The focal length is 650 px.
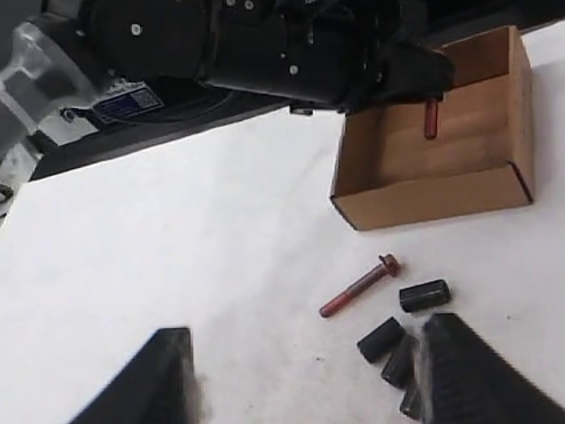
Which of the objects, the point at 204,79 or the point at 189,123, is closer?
the point at 204,79

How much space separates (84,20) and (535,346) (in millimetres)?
337

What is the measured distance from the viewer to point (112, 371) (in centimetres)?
62.2

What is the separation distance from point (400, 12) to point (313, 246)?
0.227m

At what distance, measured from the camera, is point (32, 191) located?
91.7 cm

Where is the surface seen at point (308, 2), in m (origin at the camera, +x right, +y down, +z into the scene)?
(0.016, -0.133, 0.406)

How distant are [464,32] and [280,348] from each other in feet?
1.163

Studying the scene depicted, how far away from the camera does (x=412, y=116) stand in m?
0.597

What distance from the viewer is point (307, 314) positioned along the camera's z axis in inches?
21.10

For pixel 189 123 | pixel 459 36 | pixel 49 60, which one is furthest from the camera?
pixel 189 123

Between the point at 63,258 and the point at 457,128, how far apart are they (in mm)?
479

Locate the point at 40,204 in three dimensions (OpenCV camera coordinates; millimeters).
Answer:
(-322, -10, 882)

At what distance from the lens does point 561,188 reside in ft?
1.544

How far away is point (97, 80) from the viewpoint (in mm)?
374

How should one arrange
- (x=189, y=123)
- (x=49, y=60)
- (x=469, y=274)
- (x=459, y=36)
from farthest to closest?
(x=189, y=123)
(x=459, y=36)
(x=469, y=274)
(x=49, y=60)

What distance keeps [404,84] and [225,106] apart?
0.373 meters

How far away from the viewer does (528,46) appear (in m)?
0.570

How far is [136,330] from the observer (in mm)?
637

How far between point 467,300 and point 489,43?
0.740 ft

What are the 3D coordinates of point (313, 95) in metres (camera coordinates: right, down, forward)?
(0.021, -0.078, 0.432)

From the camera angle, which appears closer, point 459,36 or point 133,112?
point 459,36

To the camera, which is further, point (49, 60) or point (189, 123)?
point (189, 123)

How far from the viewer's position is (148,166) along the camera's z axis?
2.615ft
